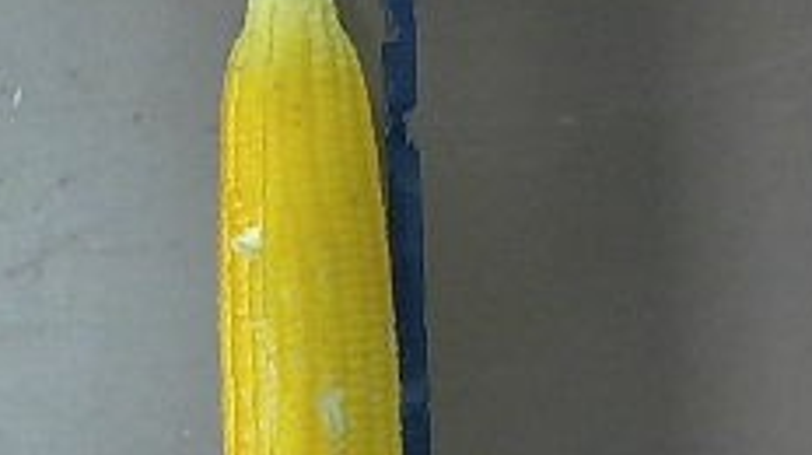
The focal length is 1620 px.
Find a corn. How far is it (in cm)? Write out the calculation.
Position in the image: (309, 348)
Endpoints: (218, 261), (386, 252)
Size in pixels = √((386 - 218)² + (261 - 252)²) = 168 px
Real size ≈ 4.7 cm
Depth = focal length · real size / size in pixels = 1620 · 4.7 / 168 = 45.3 cm
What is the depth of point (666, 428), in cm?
49.7
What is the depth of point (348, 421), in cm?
44.9
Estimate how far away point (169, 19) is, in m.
0.47
